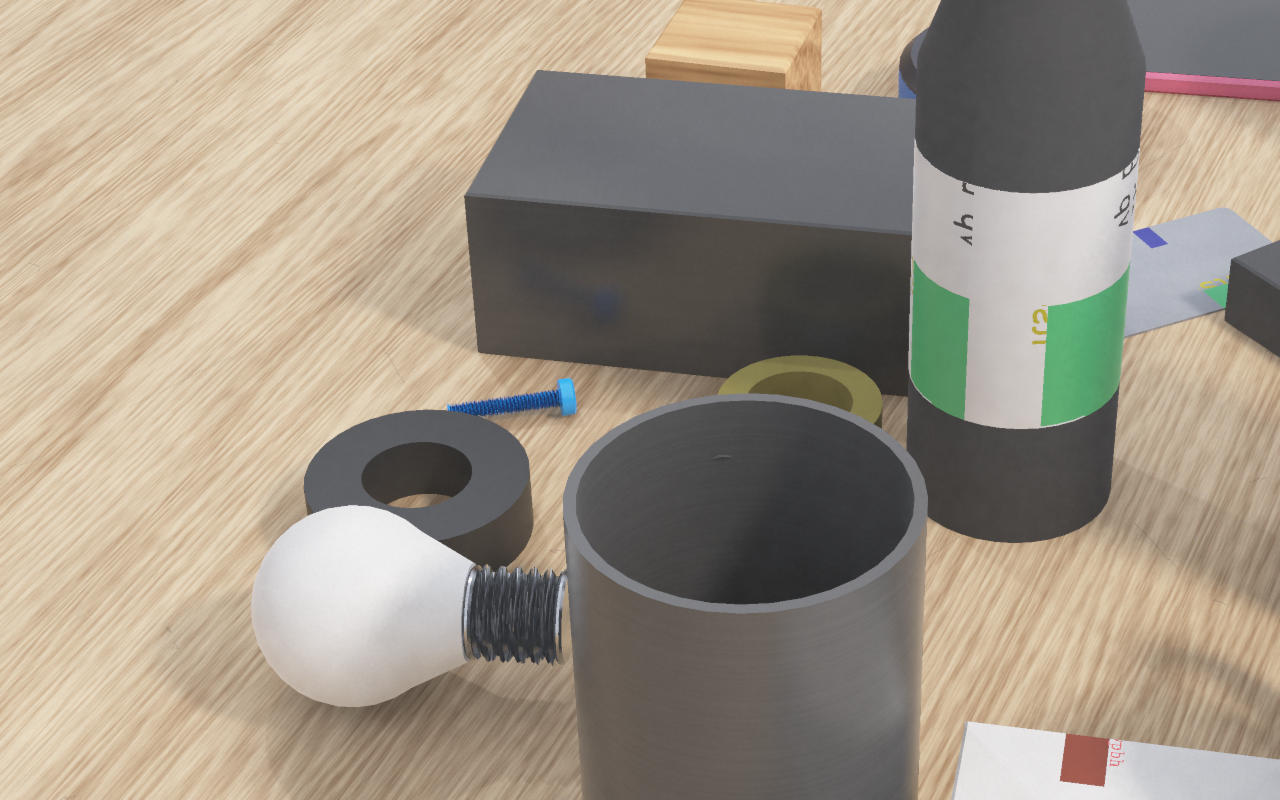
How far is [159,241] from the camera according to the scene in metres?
0.88

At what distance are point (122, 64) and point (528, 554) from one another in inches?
14.20

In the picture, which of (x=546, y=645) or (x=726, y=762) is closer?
(x=726, y=762)

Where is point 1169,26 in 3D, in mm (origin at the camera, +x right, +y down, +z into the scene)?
(202, -142, 970)

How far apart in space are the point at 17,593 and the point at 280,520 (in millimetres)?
78

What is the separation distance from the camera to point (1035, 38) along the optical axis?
64.2 cm

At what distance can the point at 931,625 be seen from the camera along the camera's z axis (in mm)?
697

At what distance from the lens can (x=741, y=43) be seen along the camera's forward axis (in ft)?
2.88

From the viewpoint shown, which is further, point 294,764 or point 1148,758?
point 294,764

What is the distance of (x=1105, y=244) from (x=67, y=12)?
1.702ft

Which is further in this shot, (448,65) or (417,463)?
(448,65)

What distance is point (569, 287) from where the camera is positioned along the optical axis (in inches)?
31.22

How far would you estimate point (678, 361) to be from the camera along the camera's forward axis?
2.623 ft

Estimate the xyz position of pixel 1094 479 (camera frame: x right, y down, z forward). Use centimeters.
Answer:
(12.9, 2.3, 72.4)

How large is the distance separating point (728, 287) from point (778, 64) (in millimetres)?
119

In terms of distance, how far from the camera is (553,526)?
74.0 cm

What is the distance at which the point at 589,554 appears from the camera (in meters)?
0.56
